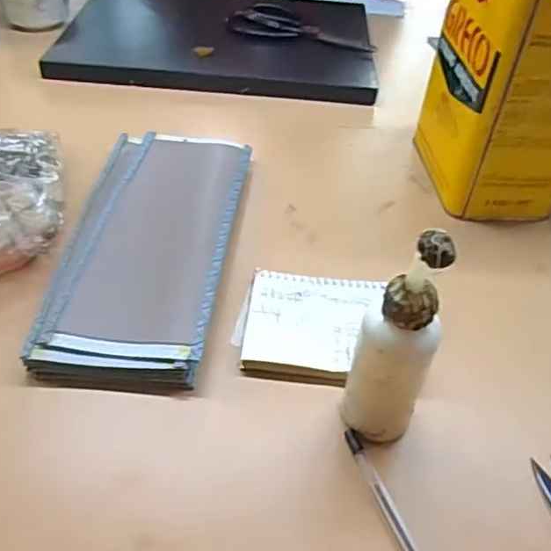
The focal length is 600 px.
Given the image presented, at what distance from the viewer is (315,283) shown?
0.47 m

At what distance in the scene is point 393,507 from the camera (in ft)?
1.16

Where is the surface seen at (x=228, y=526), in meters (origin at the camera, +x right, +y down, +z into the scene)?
(-0.027, 0.146, 0.349)

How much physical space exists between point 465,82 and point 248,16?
0.38 meters

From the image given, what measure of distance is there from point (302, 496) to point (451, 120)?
1.214 ft

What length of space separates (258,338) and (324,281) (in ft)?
0.26

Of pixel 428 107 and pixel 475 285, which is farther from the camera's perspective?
pixel 428 107

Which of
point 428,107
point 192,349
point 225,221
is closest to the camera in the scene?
point 192,349

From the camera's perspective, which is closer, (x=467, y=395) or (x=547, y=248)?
(x=467, y=395)

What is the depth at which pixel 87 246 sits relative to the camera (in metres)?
0.48

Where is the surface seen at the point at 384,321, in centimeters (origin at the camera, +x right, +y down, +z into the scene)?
(6.1, 2.5, 33.4)

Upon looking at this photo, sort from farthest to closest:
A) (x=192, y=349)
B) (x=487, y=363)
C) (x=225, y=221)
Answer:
(x=225, y=221), (x=487, y=363), (x=192, y=349)

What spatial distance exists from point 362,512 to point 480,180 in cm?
32.0

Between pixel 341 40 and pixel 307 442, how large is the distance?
57.7cm

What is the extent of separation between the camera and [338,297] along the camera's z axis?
18.40 inches

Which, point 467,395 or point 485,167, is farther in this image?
point 485,167

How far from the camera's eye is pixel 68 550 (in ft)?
1.10

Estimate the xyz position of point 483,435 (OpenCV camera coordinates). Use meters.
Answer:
(0.140, 0.107, 0.403)

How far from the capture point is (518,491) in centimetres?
37.3

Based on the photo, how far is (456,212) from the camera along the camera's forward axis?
0.57m

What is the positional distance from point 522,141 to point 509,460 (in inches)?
10.66

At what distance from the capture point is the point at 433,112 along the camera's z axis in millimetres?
603

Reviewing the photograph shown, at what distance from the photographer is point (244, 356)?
0.42 meters
